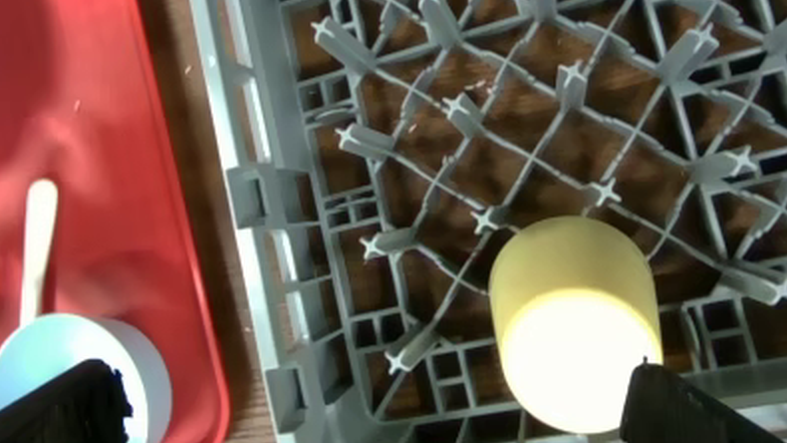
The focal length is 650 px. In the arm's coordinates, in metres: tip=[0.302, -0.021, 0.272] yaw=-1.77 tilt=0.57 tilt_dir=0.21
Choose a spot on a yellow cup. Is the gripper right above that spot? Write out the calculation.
Yellow cup: at (572, 286)
Where the gripper would land: (494, 261)
Gap right in the picture ≈ 0.037 m
Gap up in the picture ≈ 0.000 m
Picture right, in the arm's axes = (cos(yaw), sin(yaw)) = (cos(-1.77), sin(-1.77)) = (-0.198, -0.980)
Picture up, in the arm's axes = (-sin(yaw), cos(yaw)) = (0.980, -0.198)
Move = gap right · picture right + gap up · picture up = 0.037 · (-0.198, -0.980) + 0.000 · (0.980, -0.198) = (-0.007, -0.036) m
New position = tip + move = (0.302, -0.021) + (-0.007, -0.036) = (0.295, -0.057) m
Length of the move = √((-0.007)² + (-0.036)²) = 0.037 m
Lined up (within 0.02 m)? 0.037 ≥ 0.02, so no
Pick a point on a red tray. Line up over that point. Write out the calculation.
Red tray: at (68, 124)
Where the gripper would land: (494, 261)
Gap right in the picture ≈ -0.294 m
Gap up in the picture ≈ 0.088 m
Picture right, in the arm's axes = (cos(yaw), sin(yaw)) = (cos(-1.77), sin(-1.77)) = (-0.198, -0.980)
Picture up, in the arm's axes = (-sin(yaw), cos(yaw)) = (0.980, -0.198)
Move = gap right · picture right + gap up · picture up = -0.294 · (-0.198, -0.980) + 0.088 · (0.980, -0.198) = (0.144, 0.271) m
New position = tip + move = (0.302, -0.021) + (0.144, 0.271) = (0.446, 0.250) m
Length of the move = √(0.144² + 0.271²) = 0.307 m
Lined up before moving (within 0.02 m)? 0.307 ≥ 0.02, so no
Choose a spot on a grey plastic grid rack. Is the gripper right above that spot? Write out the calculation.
Grey plastic grid rack: at (636, 14)
Where the gripper would land: (494, 261)
Gap right in the picture ≈ 0.079 m
Gap up in the picture ≈ 0.133 m
Picture right, in the arm's axes = (cos(yaw), sin(yaw)) = (cos(-1.77), sin(-1.77)) = (-0.198, -0.980)
Picture up, in the arm's axes = (-sin(yaw), cos(yaw)) = (0.980, -0.198)
Move = gap right · picture right + gap up · picture up = 0.079 · (-0.198, -0.980) + 0.133 · (0.980, -0.198) = (0.115, -0.104) m
New position = tip + move = (0.302, -0.021) + (0.115, -0.104) = (0.417, -0.125) m
Length of the move = √(0.115² + (-0.104)²) = 0.155 m
Lined up (within 0.02 m)? 0.155 ≥ 0.02, so no
